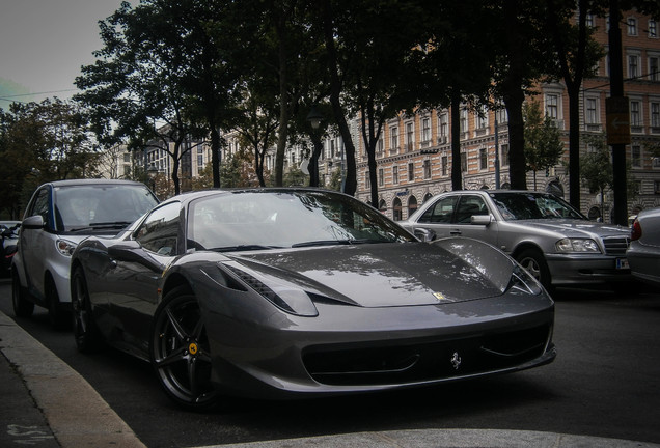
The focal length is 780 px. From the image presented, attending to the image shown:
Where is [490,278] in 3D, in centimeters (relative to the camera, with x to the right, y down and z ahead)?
(90, 31, 436)

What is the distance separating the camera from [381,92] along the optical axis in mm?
28375

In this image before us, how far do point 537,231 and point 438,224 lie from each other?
199 cm

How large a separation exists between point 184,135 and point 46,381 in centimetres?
3413

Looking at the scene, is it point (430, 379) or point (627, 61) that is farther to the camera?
point (627, 61)

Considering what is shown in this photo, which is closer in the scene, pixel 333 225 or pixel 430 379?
pixel 430 379

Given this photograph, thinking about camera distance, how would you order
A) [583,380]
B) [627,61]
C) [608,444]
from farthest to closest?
1. [627,61]
2. [583,380]
3. [608,444]

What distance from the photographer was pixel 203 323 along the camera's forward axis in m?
4.00

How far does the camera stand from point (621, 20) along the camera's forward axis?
1666 centimetres

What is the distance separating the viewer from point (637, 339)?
21.7 feet

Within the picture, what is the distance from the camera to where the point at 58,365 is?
554 cm

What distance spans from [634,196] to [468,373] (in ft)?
177

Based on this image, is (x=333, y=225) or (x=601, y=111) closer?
(x=333, y=225)

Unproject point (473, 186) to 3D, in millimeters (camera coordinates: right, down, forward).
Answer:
(11400, -3004, 61500)

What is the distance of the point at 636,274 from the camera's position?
865 centimetres

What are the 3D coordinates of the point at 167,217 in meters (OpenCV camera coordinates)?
(-1.12, -0.05, 5.34)

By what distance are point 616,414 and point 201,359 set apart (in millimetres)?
2152

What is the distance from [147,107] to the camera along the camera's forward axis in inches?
1423

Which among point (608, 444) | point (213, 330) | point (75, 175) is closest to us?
point (608, 444)

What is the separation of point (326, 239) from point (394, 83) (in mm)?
20727

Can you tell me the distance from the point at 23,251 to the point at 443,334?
733cm

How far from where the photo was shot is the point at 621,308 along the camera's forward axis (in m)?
9.23

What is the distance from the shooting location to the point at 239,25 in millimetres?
23047
